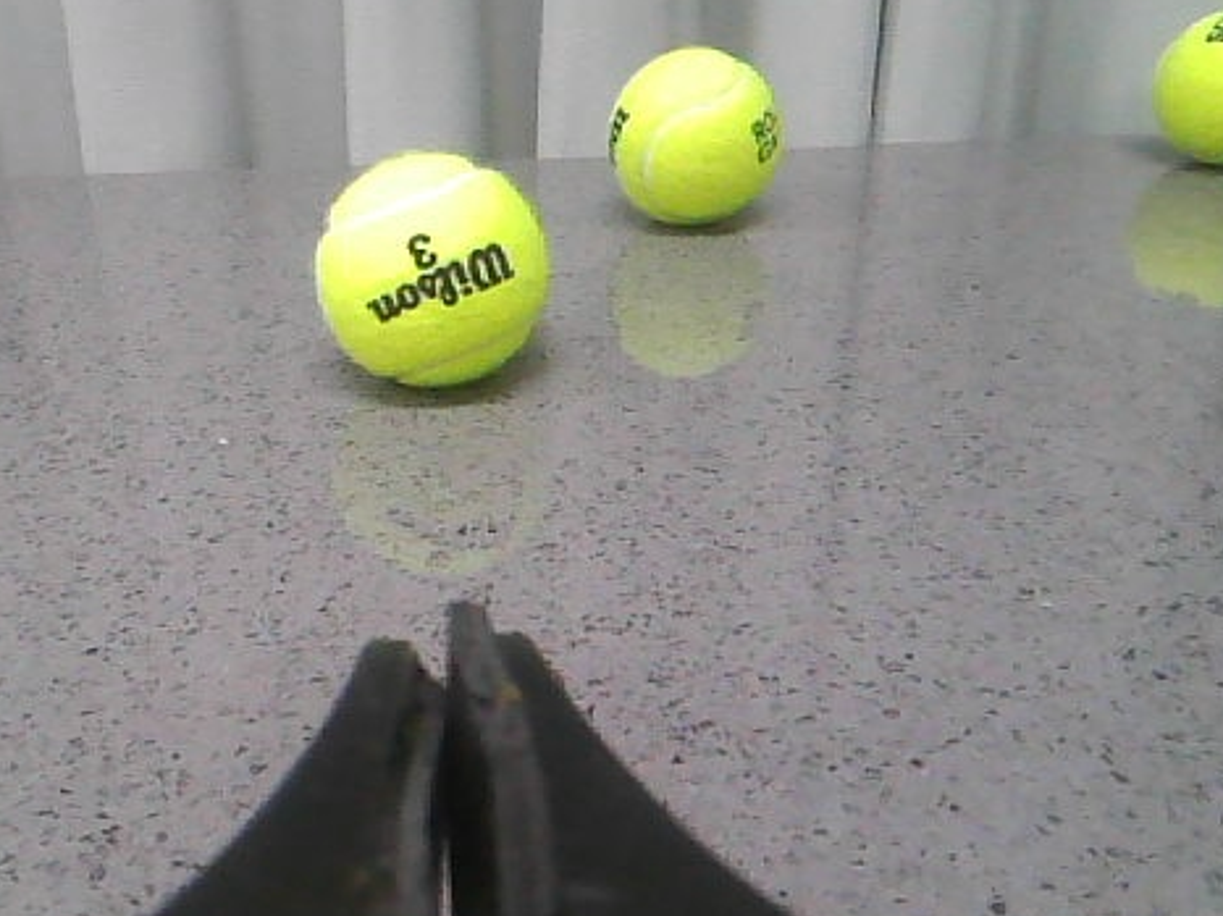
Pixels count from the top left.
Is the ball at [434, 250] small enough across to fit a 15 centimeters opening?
Yep.
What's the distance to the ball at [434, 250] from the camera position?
35.9 centimeters.
